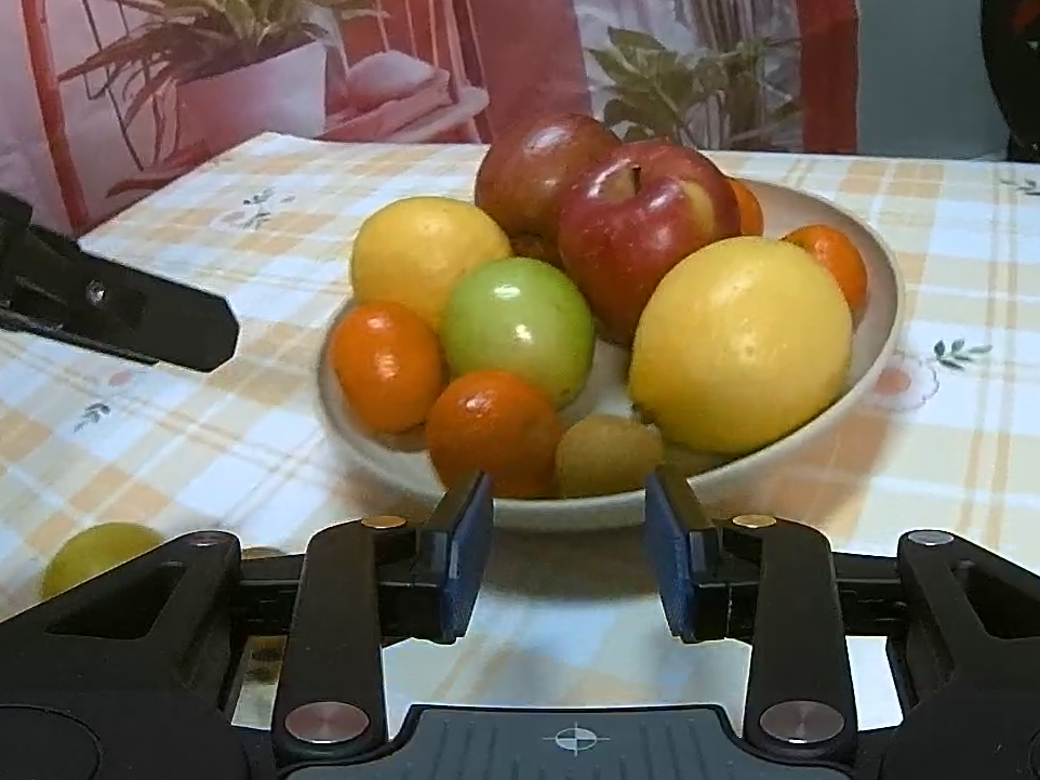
How wide do my fingers need to spread to hold the tangerine seen at (384,348)? [cm]
~3.4 centimeters
would the yellowish fruit seen at (744,328) be more than 4 centimeters across
Return a boolean.
true
Now determine: the bowl seen at (516,514) or the tangerine seen at (384,348), which is farther from the camera?
the tangerine
